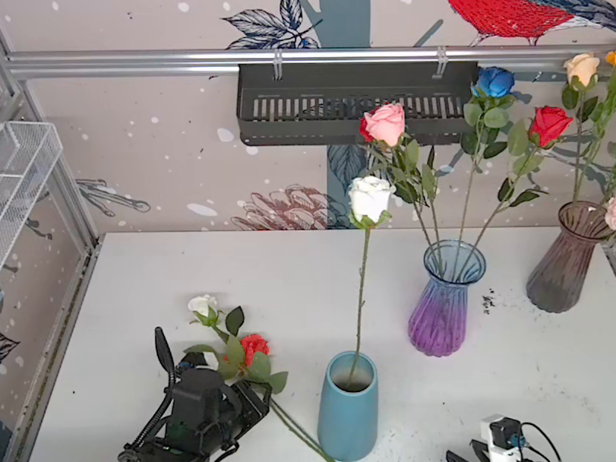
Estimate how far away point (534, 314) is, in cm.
110.6
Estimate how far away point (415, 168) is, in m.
0.885
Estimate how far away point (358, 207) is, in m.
0.673
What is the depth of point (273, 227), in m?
1.281
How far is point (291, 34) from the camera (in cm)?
96.8
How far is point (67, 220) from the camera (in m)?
1.223
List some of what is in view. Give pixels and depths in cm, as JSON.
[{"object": "cream peach artificial rose", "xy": [582, 68], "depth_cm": 90.1}, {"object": "pink grey glass vase", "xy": [556, 282], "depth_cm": 107.2}, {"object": "pink artificial rose", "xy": [416, 184], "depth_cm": 86.7}, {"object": "blue purple glass vase", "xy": [439, 317], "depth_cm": 109.8}, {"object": "blue artificial rose", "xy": [489, 109], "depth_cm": 85.4}, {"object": "black hanging wire basket", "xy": [295, 106], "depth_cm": 110.3}]
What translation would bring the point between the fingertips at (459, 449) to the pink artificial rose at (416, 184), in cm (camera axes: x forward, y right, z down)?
5.6, -5.4, -39.9
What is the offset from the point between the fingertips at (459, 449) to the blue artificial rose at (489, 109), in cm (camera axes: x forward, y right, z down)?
4.4, 5.7, -51.2
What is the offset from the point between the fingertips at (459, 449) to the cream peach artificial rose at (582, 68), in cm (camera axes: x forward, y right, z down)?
9.0, 22.3, -59.4
